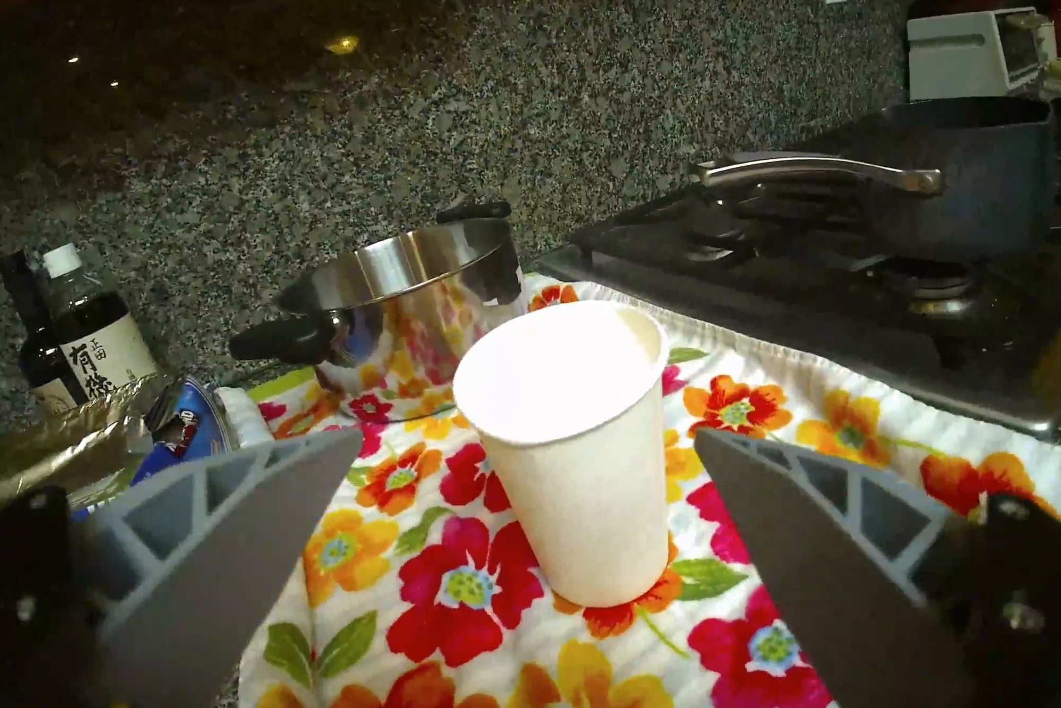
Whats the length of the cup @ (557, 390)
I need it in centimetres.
12.3 cm.

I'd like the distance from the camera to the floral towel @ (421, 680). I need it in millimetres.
192 mm.

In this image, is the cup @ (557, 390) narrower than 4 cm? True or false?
False.

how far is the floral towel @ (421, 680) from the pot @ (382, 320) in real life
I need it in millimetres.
205 mm.

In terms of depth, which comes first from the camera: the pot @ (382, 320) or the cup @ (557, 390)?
The cup.

